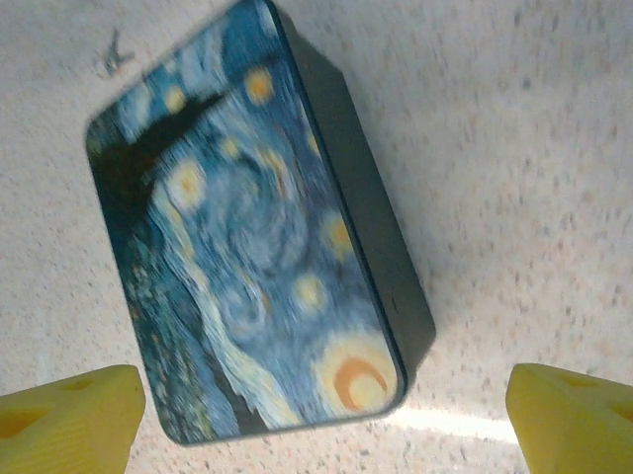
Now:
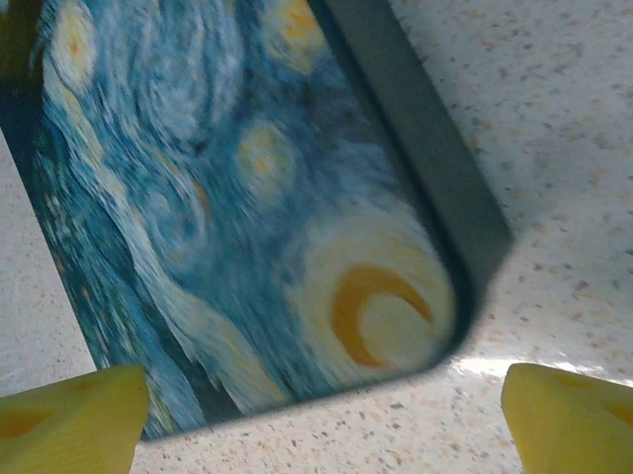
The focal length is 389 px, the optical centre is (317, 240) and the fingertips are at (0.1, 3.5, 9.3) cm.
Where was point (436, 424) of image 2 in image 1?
[392, 467]
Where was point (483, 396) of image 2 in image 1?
[423, 448]
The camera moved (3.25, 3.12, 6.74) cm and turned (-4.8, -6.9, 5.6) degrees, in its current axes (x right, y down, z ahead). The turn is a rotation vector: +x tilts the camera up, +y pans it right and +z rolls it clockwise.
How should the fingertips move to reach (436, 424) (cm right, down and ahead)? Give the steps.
Match in image 1: (392, 467)
Lens distortion: small
Corrected for the turn = (392, 467) rotated by (4.8, 6.9, -5.6) degrees = (458, 422)
Shift in x = 458 - 436 = 22 px
Pixels from centre = 458 - 317 = 141 px
Depth = (focal length * move right - pixels from centre * move ahead) / shift = (389 * 3.25 - 141 * 6.74) / 22 = (1264.25 - 950.34) / 22 = 313.91 / 22 = 14.3 cm
Right of the camera = (x - centre x) * depth / focal length = (436 - 317) * 14.3 / 389 = 4.4 cm
Down from the camera = (y - centre y) * depth / focal length = (424 - 240) * 14.3 / 389 = 6.8 cm
Offset = (right, down, depth) - fingertips = (4.4, 6.8, 14.3) - (0.1, 3.5, 9.3) = (4.3, 3.3, 5.0) cm
Between the fingers? no
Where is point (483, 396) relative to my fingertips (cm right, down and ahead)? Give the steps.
Match in image 1: (423, 448)
Lens distortion: small
Corrected for the turn = (423, 448) rotated by (4.8, 6.9, -5.6) degrees = (489, 402)
Shift in x = 489 - 483 = 6 px, too small to triangulate
Depth ~ 13.6 cm
Right of the camera = (x - centre x) * depth / focal length = (483 - 317) * 13.6 / 389 = 5.8 cm
Down from the camera = (y - centre y) * depth / focal length = (396 - 240) * 13.6 / 389 = 5.5 cm
Offset = (right, down, depth) - fingertips = (5.8, 5.5, 13.6) - (0.1, 3.5, 9.3) = (5.7, 2.0, 4.3) cm
Between the fingers? no
